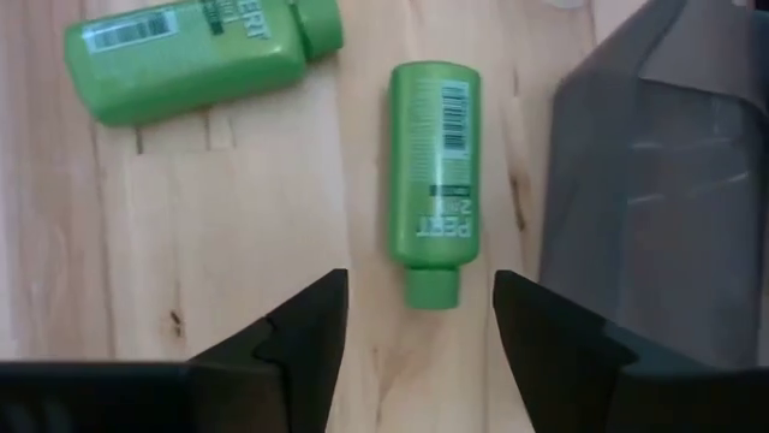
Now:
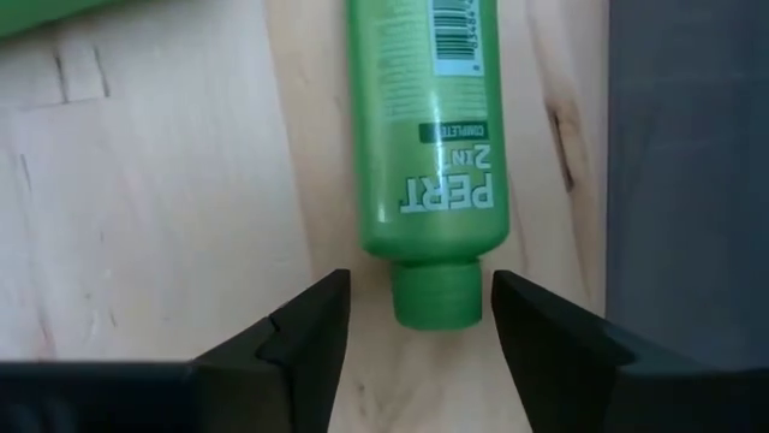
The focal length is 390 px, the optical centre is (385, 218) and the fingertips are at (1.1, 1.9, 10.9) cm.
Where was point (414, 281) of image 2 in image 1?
[417, 278]
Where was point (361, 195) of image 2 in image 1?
[390, 223]
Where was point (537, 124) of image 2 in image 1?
[502, 186]
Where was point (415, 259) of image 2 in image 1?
[418, 265]
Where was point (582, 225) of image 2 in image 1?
[527, 253]
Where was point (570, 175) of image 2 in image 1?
[522, 220]
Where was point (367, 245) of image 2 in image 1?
[391, 254]
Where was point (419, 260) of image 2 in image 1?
[420, 266]
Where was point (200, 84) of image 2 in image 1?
[292, 145]
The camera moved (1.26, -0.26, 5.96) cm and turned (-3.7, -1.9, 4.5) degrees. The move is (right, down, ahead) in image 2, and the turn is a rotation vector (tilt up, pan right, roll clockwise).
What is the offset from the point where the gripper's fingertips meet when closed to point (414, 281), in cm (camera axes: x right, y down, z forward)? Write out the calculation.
In image 1: (417, 278)
Lens distortion: small
Without the rotation = (417, 278) rotated by (3.7, 1.9, -4.5) degrees = (433, 249)
Disparity in y = 249 - 281 = -32 px
Pixels from centre = 249 - 218 = 31 px
Depth = (focal length * move down - pixels from centre * move ahead) / disparity = (390 * (-0.26) - 31 * 5.96) / (-32) = (-101.4 - 184.76) / (-32) = -286.16 / (-32) = 8.9 cm
Right of the camera = (x - centre x) * depth / focal length = (414 - 385) * 8.9 / 390 = 0.7 cm
Down from the camera = (y - centre y) * depth / focal length = (281 - 218) * 8.9 / 390 = 1.4 cm
From the fingertips = (right, down, depth) - fingertips = (0.7, 1.4, 8.9) - (1.1, 1.9, 10.9) = (-0.4, -0.5, -2.0) cm
Would the fingertips close on that exact spot? maybe
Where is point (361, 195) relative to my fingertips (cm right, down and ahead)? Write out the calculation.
In image 1: (390, 223)
Lens distortion: small
Without the rotation = (390, 223) rotated by (3.7, 1.9, -4.5) degrees = (402, 197)
Disparity in x = 402 - 361 = 41 px
Pixels from centre = 402 - 385 = 17 px
Depth = (focal length * move right - pixels from centre * move ahead) / disparity = (390 * 1.26 - 17 * 5.96) / 41 = (491.4 - 101.32) / 41 = 390.08 / 41 = 9.5 cm
Right of the camera = (x - centre x) * depth / focal length = (361 - 385) * 9.5 / 390 = -0.6 cm
Down from the camera = (y - centre y) * depth / focal length = (195 - 218) * 9.5 / 390 = -0.6 cm
From the fingertips = (right, down, depth) - fingertips = (-0.6, -0.6, 9.5) - (1.1, 1.9, 10.9) = (-1.7, -2.5, -1.4) cm
Would the fingertips close on that exact spot? no
